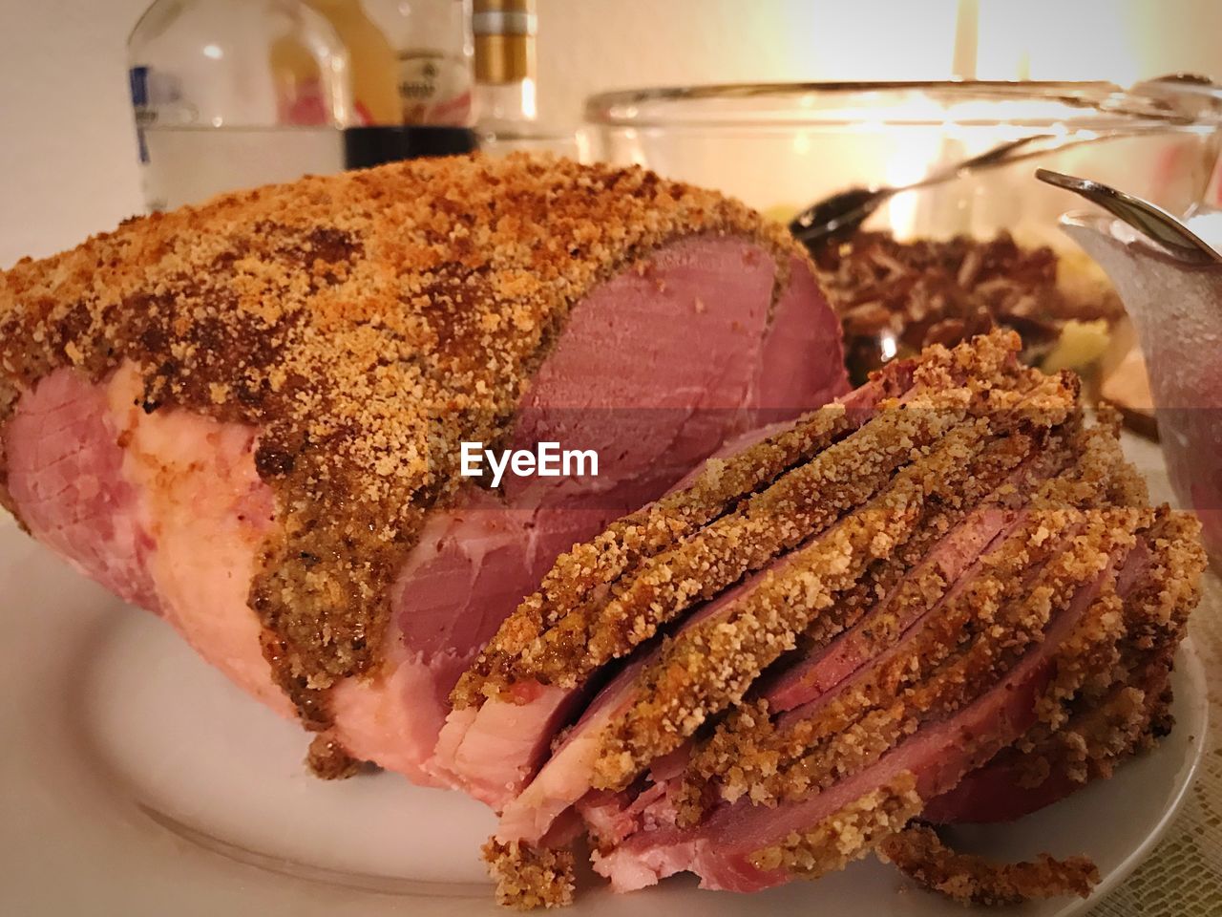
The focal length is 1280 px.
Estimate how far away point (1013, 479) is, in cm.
24.6
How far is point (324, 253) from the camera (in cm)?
27.5
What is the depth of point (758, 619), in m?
0.224
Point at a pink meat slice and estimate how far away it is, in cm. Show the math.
Pixel: (799, 816)
Edges: (616, 889), (1118, 559)
Apparent size = √((1118 − 616)² + (889 − 559)²) = 601 px
Real size ≈ 10.5 cm
Distance from the camera = focal length × real size ÷ apparent size = 1280 × 10.5 ÷ 601 = 22.4 cm
